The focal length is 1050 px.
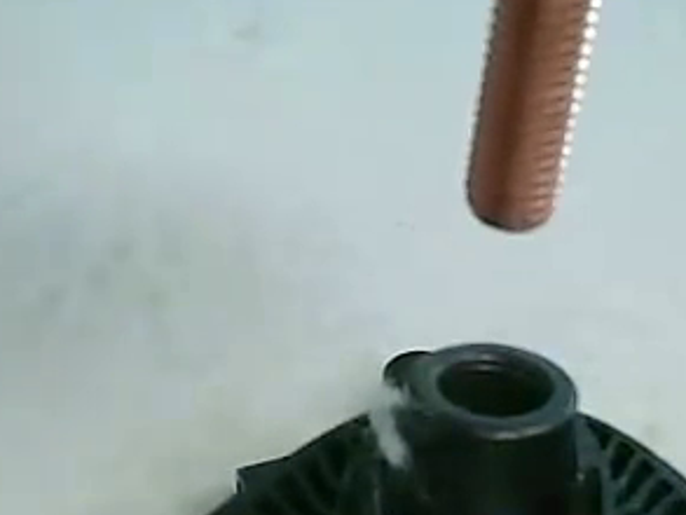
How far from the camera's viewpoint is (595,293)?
30.4cm

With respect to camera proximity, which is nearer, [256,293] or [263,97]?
[256,293]

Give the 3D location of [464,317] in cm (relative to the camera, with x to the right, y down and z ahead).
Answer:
(3.4, 1.7, 29.7)

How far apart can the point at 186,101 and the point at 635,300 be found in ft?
0.572

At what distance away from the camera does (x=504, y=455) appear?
0.370ft

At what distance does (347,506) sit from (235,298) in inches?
7.68

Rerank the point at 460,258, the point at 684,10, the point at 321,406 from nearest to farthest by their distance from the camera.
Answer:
the point at 321,406 < the point at 460,258 < the point at 684,10

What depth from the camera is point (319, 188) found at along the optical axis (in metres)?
0.344

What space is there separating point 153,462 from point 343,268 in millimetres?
83

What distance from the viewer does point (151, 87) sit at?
389mm

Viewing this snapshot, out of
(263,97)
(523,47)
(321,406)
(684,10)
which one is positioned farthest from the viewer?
(684,10)

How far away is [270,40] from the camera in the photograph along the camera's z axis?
41.7 centimetres

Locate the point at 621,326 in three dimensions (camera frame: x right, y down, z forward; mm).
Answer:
(79, 20, 294)

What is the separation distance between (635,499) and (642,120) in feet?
0.958

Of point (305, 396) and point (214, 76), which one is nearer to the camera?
point (305, 396)

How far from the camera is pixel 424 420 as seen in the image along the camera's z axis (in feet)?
0.379

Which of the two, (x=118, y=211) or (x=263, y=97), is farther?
(x=263, y=97)

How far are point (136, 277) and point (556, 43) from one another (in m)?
0.237

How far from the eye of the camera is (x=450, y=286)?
1.010 feet

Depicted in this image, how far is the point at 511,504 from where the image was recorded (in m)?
0.116

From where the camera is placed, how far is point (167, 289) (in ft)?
1.014

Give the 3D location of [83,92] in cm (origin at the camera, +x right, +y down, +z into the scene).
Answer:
(-8.8, -5.7, 38.7)
